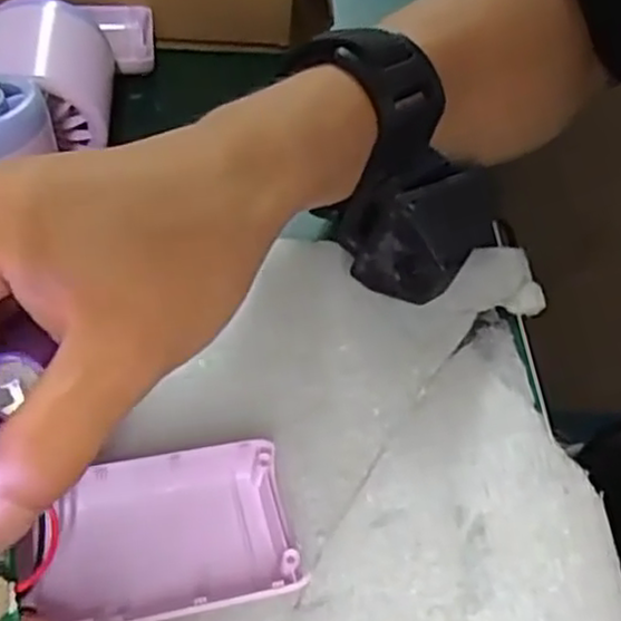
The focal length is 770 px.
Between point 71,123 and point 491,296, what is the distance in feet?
0.557

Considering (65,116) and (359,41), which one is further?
(65,116)

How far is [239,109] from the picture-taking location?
0.759 feet

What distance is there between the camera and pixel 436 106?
0.852 feet

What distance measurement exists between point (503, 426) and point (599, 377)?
2.401ft

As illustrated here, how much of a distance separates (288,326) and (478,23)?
13.5 cm

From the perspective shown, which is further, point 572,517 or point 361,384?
point 361,384

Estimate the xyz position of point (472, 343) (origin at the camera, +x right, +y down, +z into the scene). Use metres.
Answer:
(0.056, 0.011, 0.270)

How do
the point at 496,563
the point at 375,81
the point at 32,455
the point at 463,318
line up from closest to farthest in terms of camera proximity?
1. the point at 32,455
2. the point at 496,563
3. the point at 375,81
4. the point at 463,318

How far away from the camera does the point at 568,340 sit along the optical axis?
914mm

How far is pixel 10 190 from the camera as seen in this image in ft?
0.554

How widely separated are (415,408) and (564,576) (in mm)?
63

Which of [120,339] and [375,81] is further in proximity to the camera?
[375,81]

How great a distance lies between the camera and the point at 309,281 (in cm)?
27.8

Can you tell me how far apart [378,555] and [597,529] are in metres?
0.065

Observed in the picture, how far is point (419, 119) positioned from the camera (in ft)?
0.848

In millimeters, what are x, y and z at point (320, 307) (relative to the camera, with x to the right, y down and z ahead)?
(3, -2, 273)

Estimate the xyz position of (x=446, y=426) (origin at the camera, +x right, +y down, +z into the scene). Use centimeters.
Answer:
(4.2, 3.6, 24.5)

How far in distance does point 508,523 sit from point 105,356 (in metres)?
0.126

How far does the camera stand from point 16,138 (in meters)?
0.233

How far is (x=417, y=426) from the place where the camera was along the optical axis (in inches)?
9.65

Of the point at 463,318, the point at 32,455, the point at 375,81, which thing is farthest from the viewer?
the point at 463,318

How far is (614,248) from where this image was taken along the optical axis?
34.48 inches
